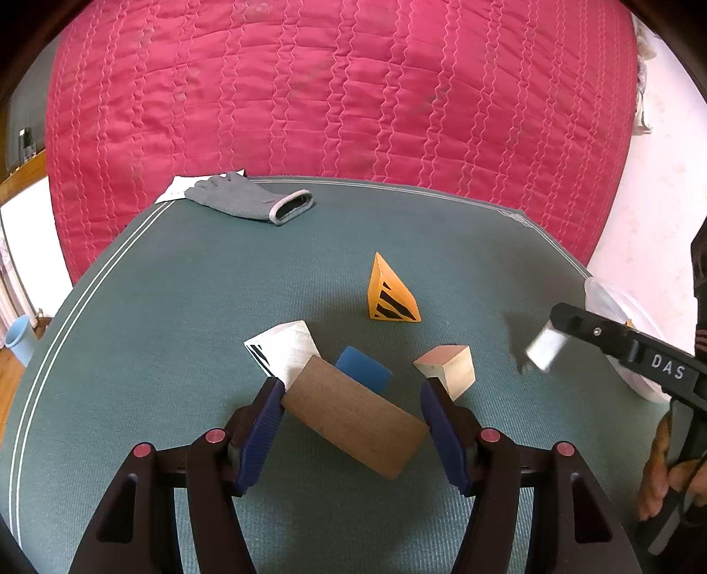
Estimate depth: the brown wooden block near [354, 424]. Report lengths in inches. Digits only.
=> 4.0
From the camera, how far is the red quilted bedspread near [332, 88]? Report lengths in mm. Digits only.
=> 364
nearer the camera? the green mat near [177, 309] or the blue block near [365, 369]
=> blue block
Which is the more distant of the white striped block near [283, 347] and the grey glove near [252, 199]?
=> grey glove
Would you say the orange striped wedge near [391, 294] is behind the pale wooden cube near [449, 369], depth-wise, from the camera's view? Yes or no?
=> yes
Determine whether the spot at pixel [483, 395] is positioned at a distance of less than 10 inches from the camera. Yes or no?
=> yes
